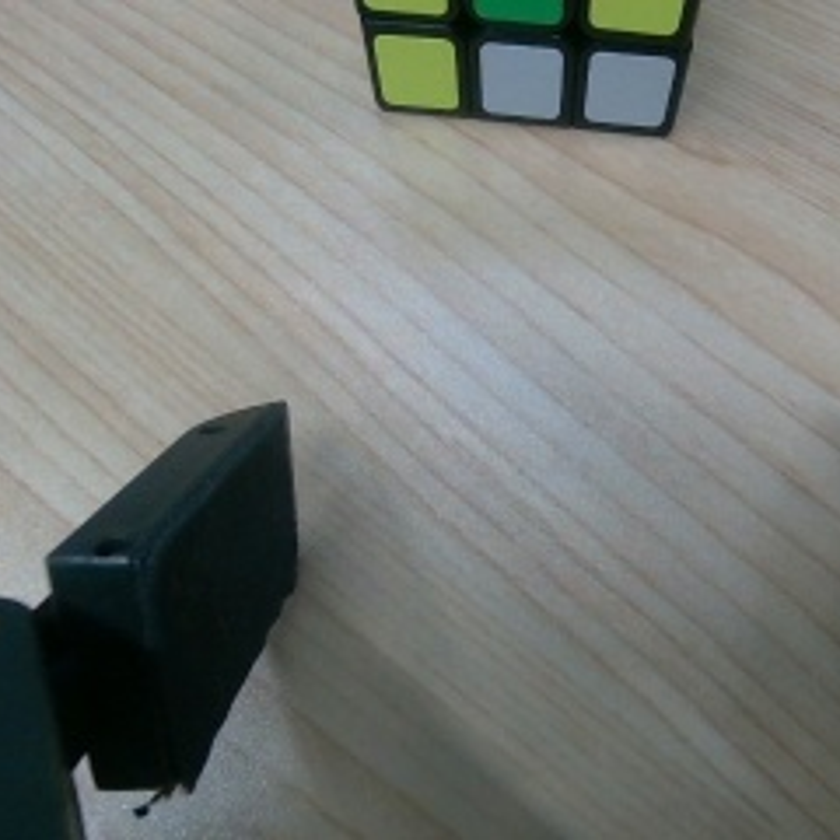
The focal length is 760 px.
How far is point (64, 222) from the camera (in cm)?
13.1
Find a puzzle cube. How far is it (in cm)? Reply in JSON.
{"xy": [547, 61], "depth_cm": 13.0}
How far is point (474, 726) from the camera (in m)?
0.092
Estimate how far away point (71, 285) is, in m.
0.124
